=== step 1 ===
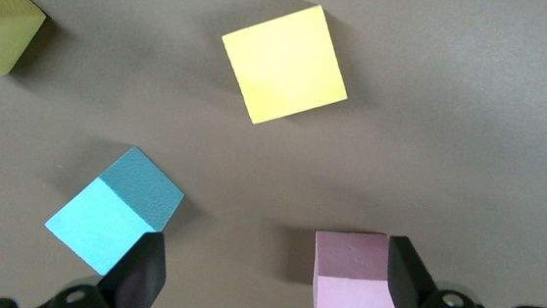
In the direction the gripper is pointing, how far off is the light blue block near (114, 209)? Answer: 103 millimetres
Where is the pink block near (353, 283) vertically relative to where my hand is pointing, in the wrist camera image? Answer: 75 millimetres down
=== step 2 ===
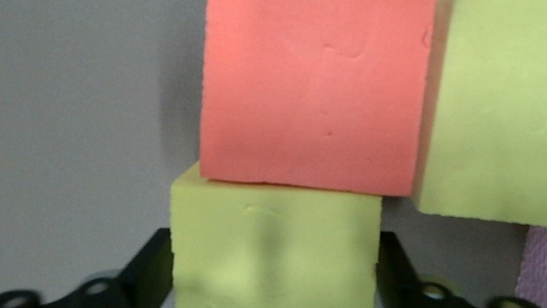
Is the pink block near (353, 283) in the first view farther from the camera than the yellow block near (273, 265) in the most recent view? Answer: Yep
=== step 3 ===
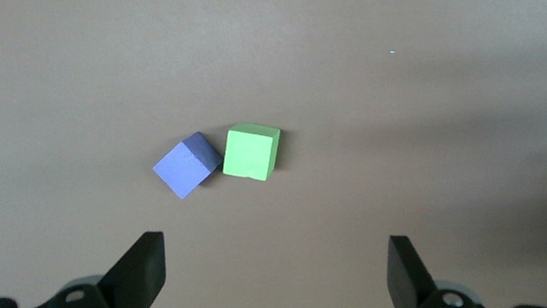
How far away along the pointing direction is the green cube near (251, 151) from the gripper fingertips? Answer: 334 millimetres
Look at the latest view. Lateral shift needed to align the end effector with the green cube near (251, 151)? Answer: 55 millimetres left
